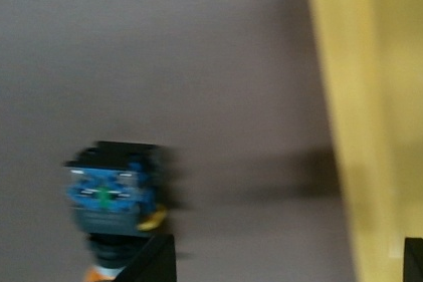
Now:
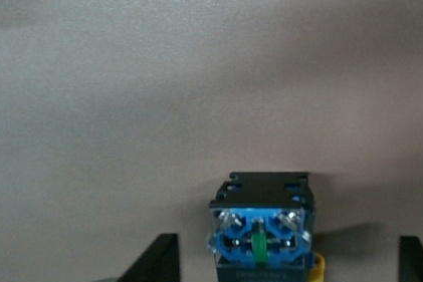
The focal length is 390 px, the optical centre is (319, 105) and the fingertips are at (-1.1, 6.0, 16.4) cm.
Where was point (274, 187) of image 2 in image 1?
[119, 154]
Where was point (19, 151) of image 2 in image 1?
out of view
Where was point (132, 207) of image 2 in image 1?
[20, 160]
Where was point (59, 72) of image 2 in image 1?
out of view
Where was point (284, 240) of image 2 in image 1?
[121, 192]
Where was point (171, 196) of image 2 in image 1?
[52, 154]
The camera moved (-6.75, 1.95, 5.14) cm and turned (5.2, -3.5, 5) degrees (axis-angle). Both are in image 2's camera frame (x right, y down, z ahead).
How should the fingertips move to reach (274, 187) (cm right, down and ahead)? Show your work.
Match in image 1: (119, 154)
Lens distortion: small
Without the rotation = (119, 154) rotated by (-5.2, 3.5, -5) degrees = (151, 205)
Disparity in x = 151 − 274 = -123 px
Pixels from centre = 151 − 319 = -168 px
Depth = (focal length × move right − pixels from centre × move ahead) / disparity = (390 × (-6.75) − (-168) × 5.14) / (-123) = (-2632.5 − (-863.52)) / (-123) = -1768.98 / (-123) = 14.4 cm
Right of the camera = (x − centre x) × depth / focal length = (274 − 319) × 14.4 / 390 = -1.7 cm
Down from the camera = (y − centre y) × depth / focal length = (187 − 105) × 14.4 / 390 = 3.0 cm
From the fingertips = (right, down, depth) − fingertips = (-1.7, 3.0, 14.4) − (-1.1, 6.0, 16.4) = (-0.6, -3.0, -2.0) cm
Between the fingers? no
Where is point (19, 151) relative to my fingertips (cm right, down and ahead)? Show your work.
Match in image 1: out of view, so can't triangulate
Depth by eye ≈ 16.3 cm
Right of the camera ≈ -12.7 cm
Down from the camera ≈ 1.9 cm
From the fingertips = (right, down, depth) − fingertips = (-12.7, 1.9, 16.3) − (-1.1, 6.0, 16.4) = (-11.6, -4.1, -0.1) cm
Between the fingers? no
